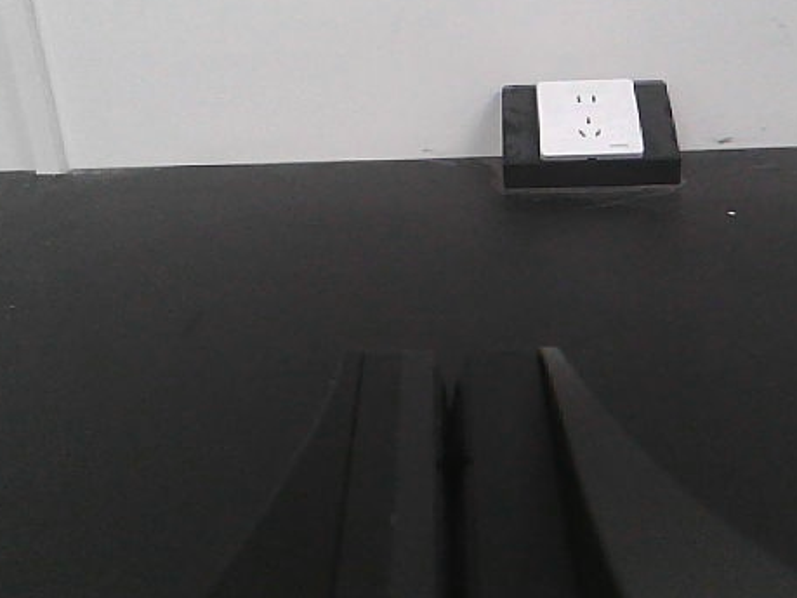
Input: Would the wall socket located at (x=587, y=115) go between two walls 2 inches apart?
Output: no
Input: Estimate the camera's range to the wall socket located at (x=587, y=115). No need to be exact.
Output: Estimated at 73 centimeters.
